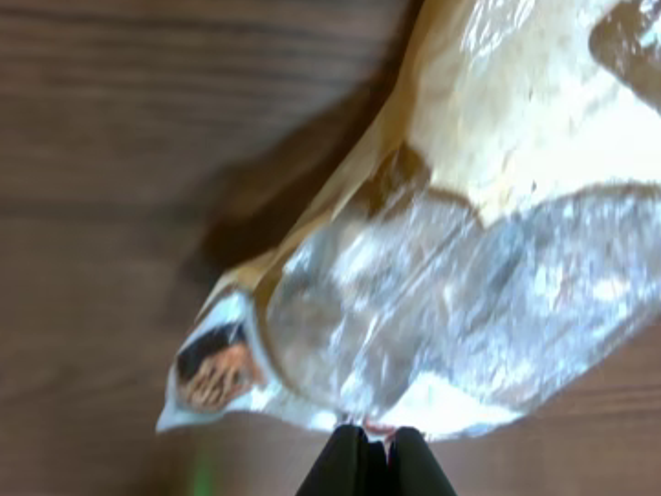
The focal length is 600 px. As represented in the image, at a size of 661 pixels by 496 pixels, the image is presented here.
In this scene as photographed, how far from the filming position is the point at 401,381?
175mm

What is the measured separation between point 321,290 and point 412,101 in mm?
56

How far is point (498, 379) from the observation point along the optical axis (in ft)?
0.587

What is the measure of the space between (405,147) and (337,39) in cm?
3.3

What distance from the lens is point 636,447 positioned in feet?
0.953

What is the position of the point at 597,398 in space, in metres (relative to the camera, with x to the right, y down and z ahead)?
(0.120, 0.067, 0.258)

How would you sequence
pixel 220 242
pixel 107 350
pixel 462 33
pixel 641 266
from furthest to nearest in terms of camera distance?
pixel 107 350
pixel 220 242
pixel 641 266
pixel 462 33

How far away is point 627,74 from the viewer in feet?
0.402

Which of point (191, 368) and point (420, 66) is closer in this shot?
point (420, 66)

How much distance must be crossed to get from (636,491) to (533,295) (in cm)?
24.4

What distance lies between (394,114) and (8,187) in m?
0.116

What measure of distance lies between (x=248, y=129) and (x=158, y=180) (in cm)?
3.3

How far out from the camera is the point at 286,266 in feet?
0.525

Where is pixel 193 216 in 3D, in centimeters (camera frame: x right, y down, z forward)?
(-4.2, -1.0, 18.7)

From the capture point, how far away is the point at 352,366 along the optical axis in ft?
0.562

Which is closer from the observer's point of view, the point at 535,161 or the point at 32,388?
the point at 535,161

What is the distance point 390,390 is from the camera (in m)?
0.177

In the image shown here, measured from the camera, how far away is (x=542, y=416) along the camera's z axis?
26.9 cm

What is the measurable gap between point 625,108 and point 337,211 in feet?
0.233

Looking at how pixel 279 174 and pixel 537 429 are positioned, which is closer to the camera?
pixel 279 174

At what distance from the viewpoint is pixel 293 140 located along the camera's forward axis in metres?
0.166

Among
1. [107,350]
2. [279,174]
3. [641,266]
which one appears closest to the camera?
[641,266]

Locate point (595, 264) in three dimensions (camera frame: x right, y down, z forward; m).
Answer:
(0.070, 0.004, 0.152)
